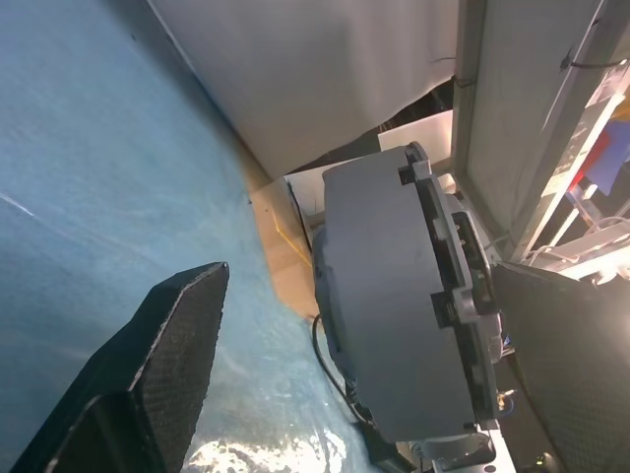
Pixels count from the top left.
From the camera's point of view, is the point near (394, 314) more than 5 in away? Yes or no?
no
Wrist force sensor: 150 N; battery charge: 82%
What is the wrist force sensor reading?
The wrist force sensor reads 150 N.
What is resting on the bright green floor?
The floor-like surface is blue, not green.
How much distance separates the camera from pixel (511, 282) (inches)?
approximately 3.5 in
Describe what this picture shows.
A tilted view from a gripper with dark fingers shows a grey plastic case with black latches by a blue surface, with pale panels and a cluttered, brightly lit area behind.
